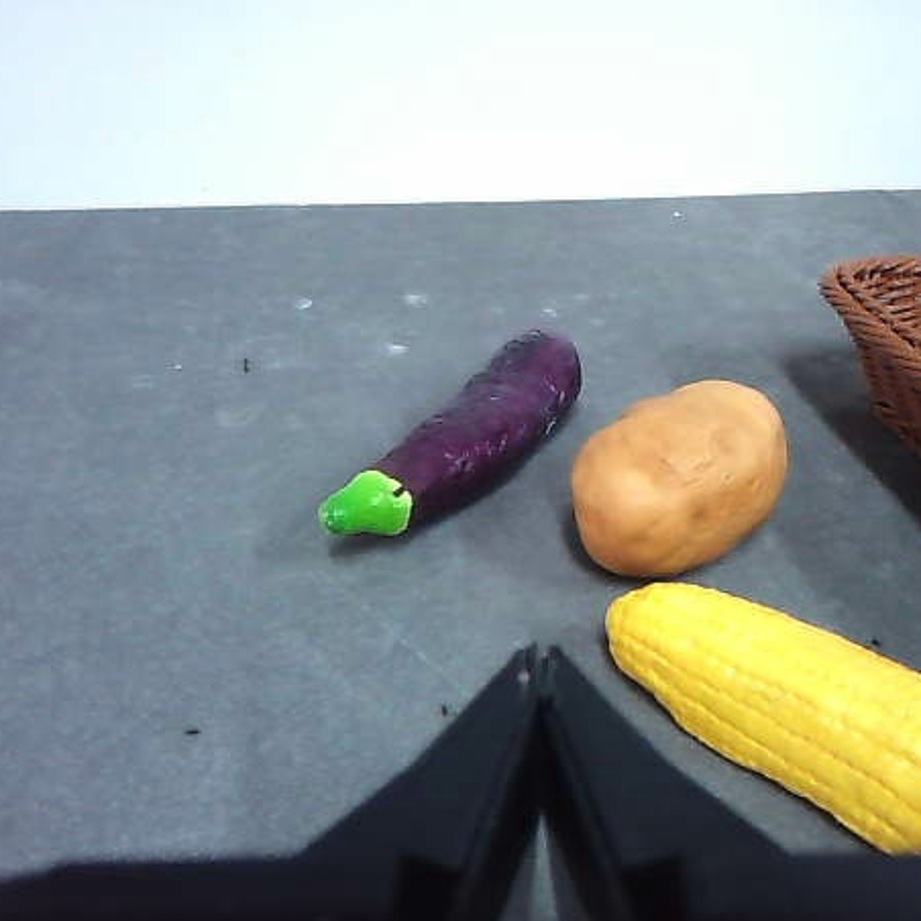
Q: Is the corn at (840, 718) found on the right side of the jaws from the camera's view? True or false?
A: true
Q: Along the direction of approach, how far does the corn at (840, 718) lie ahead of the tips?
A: around 8.5cm
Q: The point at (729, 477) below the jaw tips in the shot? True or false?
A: false
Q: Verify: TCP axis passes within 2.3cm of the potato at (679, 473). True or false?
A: false
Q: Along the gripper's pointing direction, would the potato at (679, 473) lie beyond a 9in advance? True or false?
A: false
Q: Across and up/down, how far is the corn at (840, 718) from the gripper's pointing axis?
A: right 7.6cm, down 6.4cm
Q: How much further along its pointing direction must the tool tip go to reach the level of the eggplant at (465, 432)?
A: around 23.2cm
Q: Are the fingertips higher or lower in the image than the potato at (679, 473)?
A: lower
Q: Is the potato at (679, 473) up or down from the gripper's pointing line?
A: down
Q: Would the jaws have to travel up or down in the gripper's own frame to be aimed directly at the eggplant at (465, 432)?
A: down
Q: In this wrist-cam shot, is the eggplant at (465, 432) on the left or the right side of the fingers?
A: left
